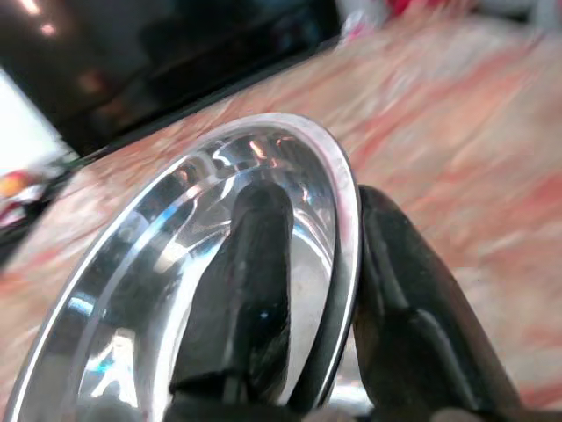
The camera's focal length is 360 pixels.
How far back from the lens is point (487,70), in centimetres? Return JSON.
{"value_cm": 42.5}
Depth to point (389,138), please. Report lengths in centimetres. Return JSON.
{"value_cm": 40.2}
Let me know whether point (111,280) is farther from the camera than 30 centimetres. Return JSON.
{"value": false}
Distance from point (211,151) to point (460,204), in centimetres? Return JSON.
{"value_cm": 22.0}
